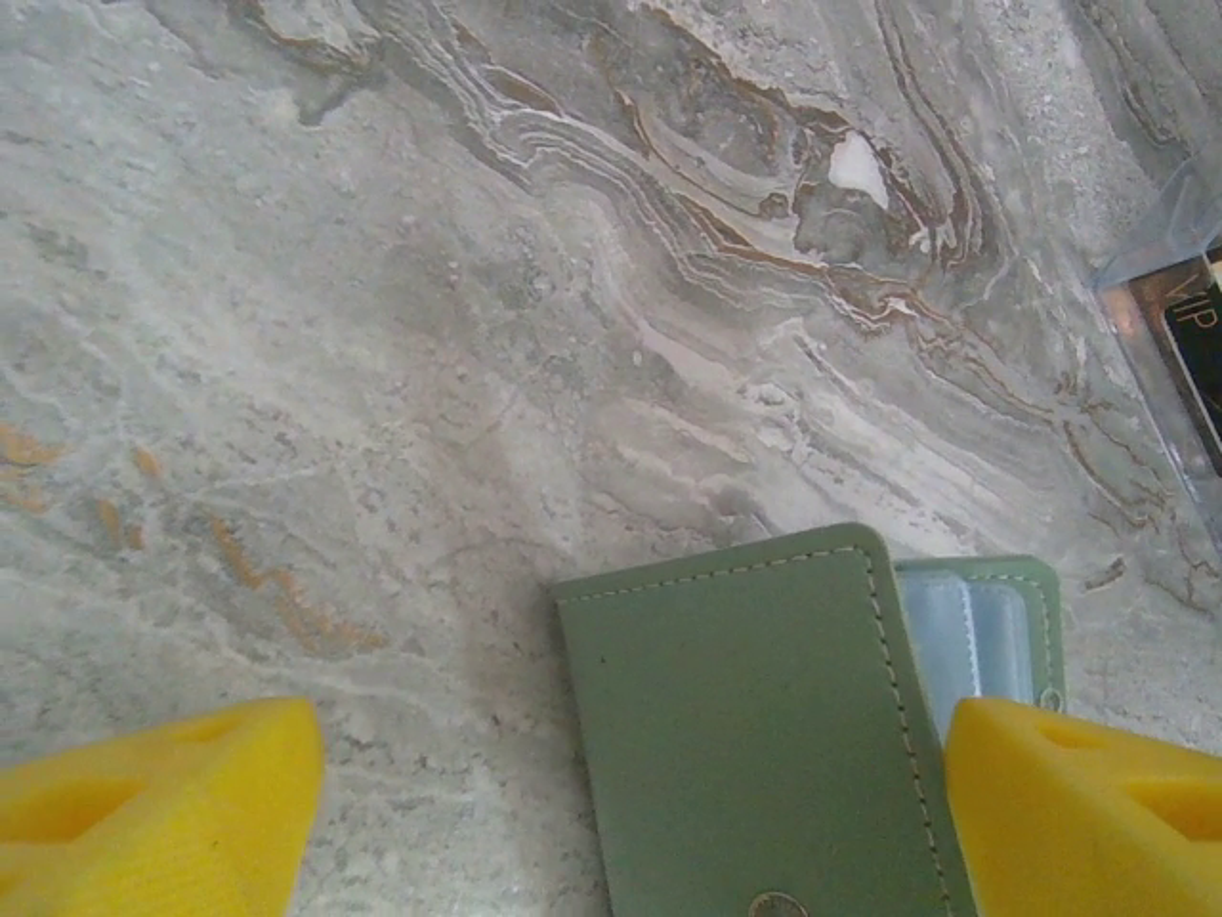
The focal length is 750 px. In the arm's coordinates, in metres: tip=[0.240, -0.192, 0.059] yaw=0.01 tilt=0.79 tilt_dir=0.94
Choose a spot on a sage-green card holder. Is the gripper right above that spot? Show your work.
Sage-green card holder: at (755, 717)
Spot straight below the gripper: (494, 693)
Error right in the image ≈ 0.025 m
Error up in the image ≈ 0.000 m
Image right, in the arm's axes = (cos(yaw), sin(yaw)) = (cos(0.01), sin(0.01)) = (1.000, 0.010)
Image up, in the arm's axes = (-sin(yaw), cos(yaw)) = (-0.010, 1.000)
Move = error right * image right + error up * image up = 0.025 * (1.000, 0.010) + 0.000 * (-0.010, 1.000) = (0.025, 0.000) m
New position = tip + move = (0.240, -0.192) + (0.025, 0.000) = (0.265, -0.192) m
Length of the move = sqrt(0.025^2 + 0.000^2) = 0.025 m
Lined up (within 0.02 m)? 0.025 >= 0.02, so no
